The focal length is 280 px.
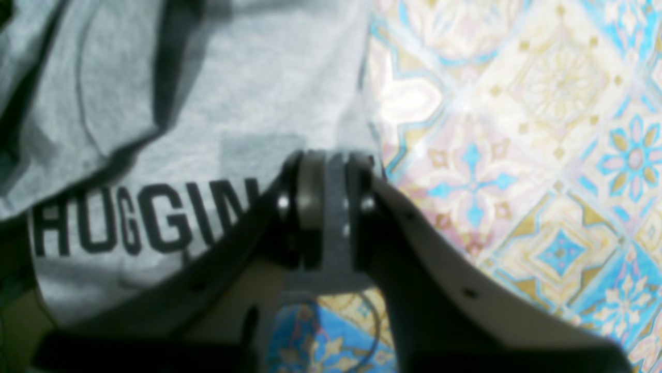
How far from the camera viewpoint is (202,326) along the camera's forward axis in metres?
0.050

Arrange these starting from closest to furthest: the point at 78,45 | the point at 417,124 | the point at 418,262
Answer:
the point at 418,262, the point at 78,45, the point at 417,124

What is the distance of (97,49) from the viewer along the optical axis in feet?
0.438

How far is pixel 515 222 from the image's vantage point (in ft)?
0.658

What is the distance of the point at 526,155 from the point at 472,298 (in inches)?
6.98

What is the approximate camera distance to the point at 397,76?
174 mm

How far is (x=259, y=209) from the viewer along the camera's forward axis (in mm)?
87

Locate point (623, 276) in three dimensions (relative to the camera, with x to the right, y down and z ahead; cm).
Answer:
(22.9, 7.1, 21.9)

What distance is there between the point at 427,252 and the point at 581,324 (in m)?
0.254

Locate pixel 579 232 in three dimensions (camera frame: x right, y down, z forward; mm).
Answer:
(183, 34, 208)

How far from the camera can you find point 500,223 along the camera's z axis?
7.85 inches

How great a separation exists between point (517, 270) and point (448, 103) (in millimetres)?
134

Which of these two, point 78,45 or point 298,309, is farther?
point 298,309

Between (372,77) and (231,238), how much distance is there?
0.137 metres

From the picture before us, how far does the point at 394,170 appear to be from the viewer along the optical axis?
18.6 centimetres

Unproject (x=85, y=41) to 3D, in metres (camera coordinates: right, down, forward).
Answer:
(-0.117, -0.069, 0.133)

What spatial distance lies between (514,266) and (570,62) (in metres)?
0.143

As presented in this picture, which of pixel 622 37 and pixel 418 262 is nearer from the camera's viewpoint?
pixel 418 262

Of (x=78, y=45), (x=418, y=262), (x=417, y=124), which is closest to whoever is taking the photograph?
(x=418, y=262)

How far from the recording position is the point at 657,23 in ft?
0.603

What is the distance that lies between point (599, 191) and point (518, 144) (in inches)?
3.00

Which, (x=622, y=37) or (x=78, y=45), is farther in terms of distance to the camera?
(x=622, y=37)

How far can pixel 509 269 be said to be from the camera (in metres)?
0.207
